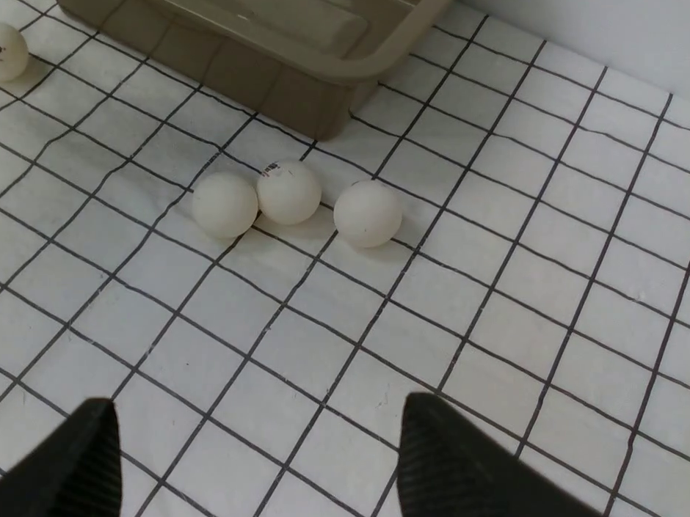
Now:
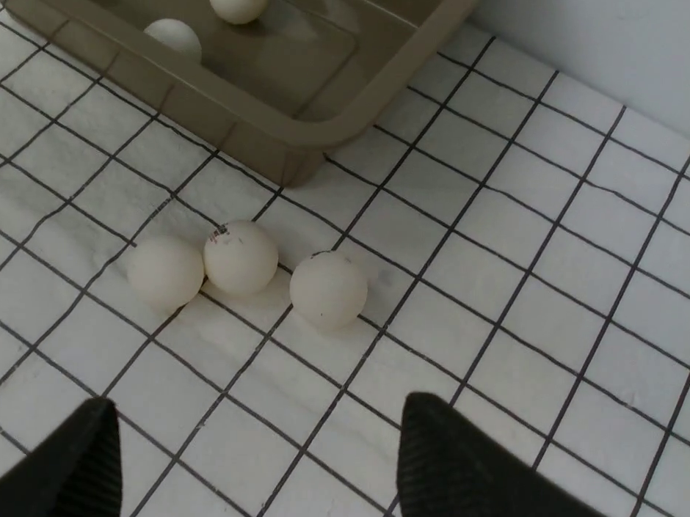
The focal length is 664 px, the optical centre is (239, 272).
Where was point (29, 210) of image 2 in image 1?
[96, 166]
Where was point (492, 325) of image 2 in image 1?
[511, 242]
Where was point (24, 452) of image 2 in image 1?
[113, 359]
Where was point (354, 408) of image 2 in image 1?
[399, 312]
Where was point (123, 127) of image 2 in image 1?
[171, 99]
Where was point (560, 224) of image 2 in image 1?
[561, 161]
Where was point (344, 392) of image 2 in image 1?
[388, 300]
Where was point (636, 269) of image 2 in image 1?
[631, 194]
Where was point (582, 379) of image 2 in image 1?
[594, 281]
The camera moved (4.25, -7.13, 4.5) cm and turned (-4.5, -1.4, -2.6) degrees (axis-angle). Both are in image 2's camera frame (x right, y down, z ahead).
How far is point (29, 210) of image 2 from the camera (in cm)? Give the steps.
Same point in image 1: (96, 166)
Lens distortion: small
With the camera's turn undone = (96, 166) rotated by (4.5, 1.4, 2.6) degrees = (117, 106)
Disparity in y = 106 - 210 = -104 px
Pixels from centre = 106 - 272 = -166 px
Depth = (focal length * move down - pixels from centre * move ahead) / disparity = (664 * (-7.13) - (-166) * 4.5) / (-104) = (-4734.32 - (-747)) / (-104) = -3987.32 / (-104) = 38.3 cm
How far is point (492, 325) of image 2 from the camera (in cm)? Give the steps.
Same point in image 1: (511, 242)
Lens distortion: small
With the camera's turn undone = (511, 242) rotated by (4.5, 1.4, 2.6) degrees = (534, 202)
Disparity in y = 202 - 325 = -123 px
Pixels from centre = 202 - 272 = -70 px
Depth = (focal length * move down - pixels from centre * move ahead) / disparity = (664 * (-7.13) - (-70) * 4.5) / (-123) = (-4734.32 - (-315)) / (-123) = -4419.32 / (-123) = 35.9 cm
